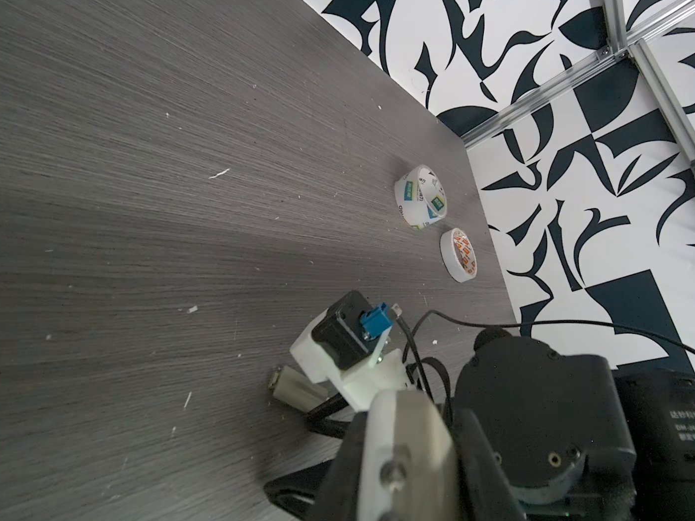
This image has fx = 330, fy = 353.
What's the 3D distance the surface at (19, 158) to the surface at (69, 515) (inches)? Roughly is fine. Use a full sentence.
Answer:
Measured in 3D, the distance from the surface at (19, 158) to the surface at (69, 515) is 7 in.
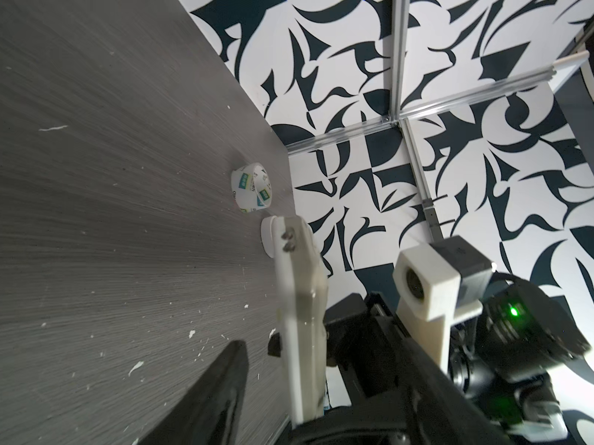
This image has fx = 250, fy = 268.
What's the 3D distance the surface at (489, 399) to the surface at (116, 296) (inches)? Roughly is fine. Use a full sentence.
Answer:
Measured in 3D, the distance from the surface at (489, 399) to the surface at (116, 296) is 14 in.
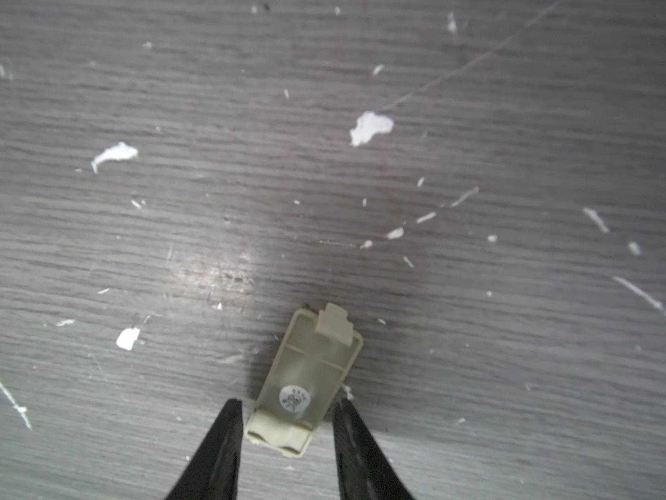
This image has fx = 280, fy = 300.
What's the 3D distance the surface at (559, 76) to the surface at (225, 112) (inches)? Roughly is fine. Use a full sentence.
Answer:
Measured in 3D, the distance from the surface at (559, 76) to the surface at (225, 112) is 3 in.
